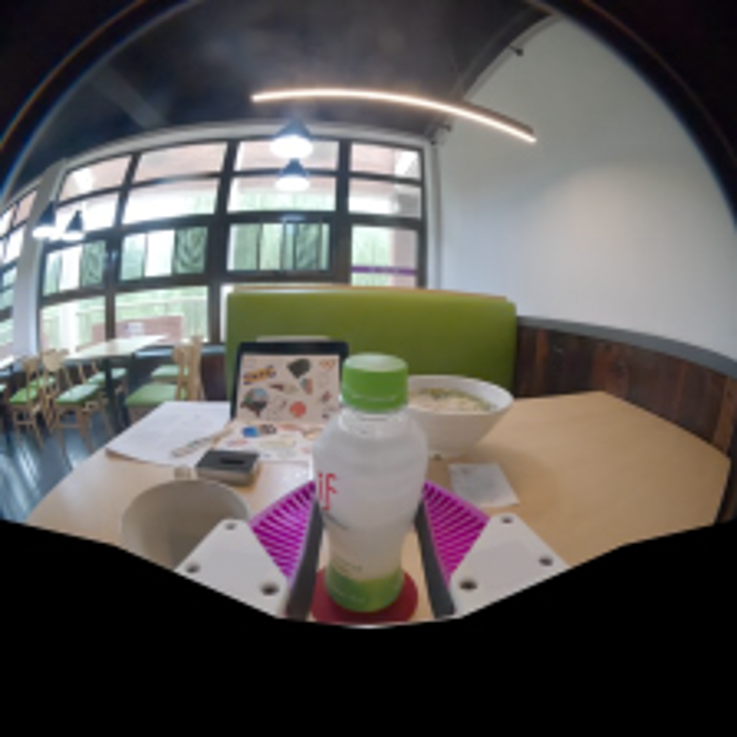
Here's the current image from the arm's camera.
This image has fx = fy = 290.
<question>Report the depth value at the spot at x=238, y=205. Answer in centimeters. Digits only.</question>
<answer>251.5</answer>
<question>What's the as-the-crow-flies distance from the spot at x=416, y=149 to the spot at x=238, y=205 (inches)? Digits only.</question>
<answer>85.7</answer>
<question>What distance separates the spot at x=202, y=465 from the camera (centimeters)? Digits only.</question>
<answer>32.9</answer>
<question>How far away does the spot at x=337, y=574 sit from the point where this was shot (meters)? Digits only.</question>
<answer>0.141</answer>
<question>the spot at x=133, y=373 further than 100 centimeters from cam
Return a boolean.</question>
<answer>true</answer>
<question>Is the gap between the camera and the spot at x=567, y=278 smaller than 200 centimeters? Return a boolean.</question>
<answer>true</answer>
